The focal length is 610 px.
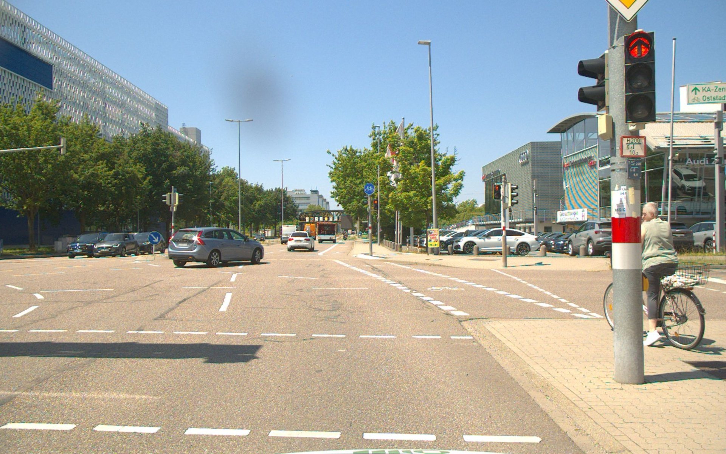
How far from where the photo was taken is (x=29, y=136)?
52764 millimetres

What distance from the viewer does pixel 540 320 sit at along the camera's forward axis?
9790 millimetres

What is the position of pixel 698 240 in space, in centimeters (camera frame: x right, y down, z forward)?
(1576, 80, 2921)

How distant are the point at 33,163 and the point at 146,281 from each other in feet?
137

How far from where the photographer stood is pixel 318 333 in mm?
8616

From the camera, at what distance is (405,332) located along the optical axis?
8697 millimetres

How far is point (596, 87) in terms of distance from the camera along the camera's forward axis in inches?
249

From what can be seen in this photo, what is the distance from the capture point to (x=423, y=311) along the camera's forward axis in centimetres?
1079

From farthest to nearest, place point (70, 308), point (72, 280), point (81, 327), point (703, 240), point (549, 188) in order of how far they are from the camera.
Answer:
point (549, 188)
point (703, 240)
point (72, 280)
point (70, 308)
point (81, 327)

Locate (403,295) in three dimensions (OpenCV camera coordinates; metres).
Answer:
(0.76, 1.50, 13.38)

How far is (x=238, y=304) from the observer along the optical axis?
11821 mm

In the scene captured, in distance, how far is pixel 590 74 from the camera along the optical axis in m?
6.42

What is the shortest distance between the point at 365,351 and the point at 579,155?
56.1m

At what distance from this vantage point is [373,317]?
10303mm

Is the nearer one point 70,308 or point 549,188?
point 70,308

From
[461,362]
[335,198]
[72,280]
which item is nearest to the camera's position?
[461,362]

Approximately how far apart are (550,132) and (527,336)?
202 ft

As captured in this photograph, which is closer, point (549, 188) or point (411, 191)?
point (411, 191)

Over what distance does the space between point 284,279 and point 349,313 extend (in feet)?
24.1

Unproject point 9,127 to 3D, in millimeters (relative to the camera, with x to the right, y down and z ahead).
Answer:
(-29947, -7587, 50864)

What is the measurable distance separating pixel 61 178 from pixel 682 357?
54716 millimetres

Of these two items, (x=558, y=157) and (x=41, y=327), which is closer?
(x=41, y=327)

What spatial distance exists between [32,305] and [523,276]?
41.2ft
